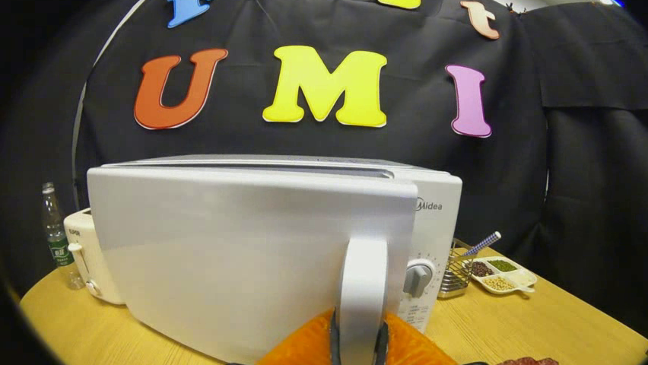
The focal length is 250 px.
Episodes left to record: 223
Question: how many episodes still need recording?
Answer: There are 223 episodes left to record.

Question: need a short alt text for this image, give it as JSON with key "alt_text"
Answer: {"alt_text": "White Midea microwave on a wooden table in front of a black curtain with colorful letters"}

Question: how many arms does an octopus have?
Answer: An octopus has eight arms.

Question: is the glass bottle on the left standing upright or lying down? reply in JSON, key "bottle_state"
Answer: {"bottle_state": "upright"}

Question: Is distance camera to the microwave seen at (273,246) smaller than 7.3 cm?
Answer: No.

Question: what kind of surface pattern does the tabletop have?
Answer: The tabletop has a light wood-grain pattern.

